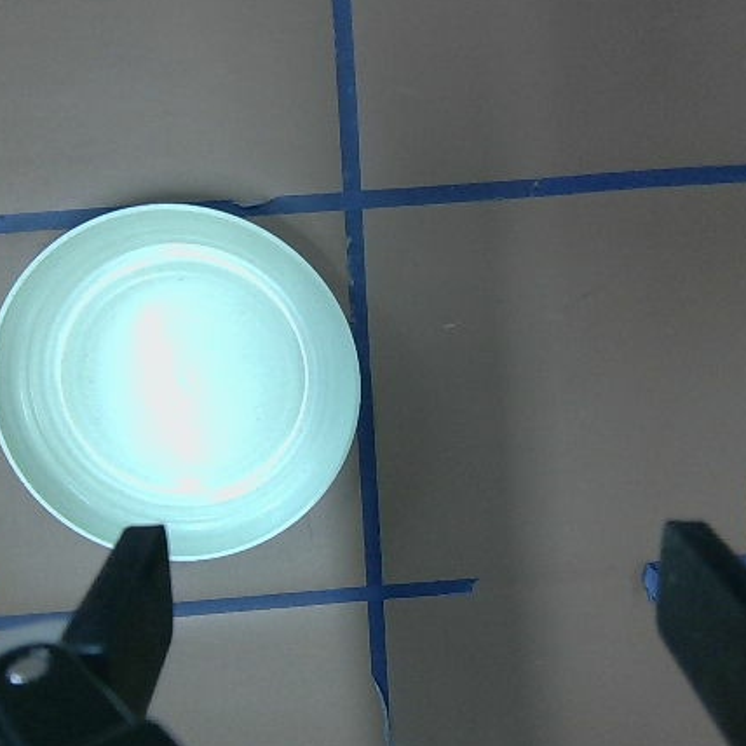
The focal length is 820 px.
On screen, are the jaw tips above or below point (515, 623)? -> above
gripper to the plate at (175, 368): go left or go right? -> left
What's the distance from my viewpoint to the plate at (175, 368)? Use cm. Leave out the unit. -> 45.2
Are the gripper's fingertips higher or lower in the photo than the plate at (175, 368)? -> lower
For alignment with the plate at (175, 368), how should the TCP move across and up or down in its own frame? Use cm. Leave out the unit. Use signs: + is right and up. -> [-11.7, -3.3]
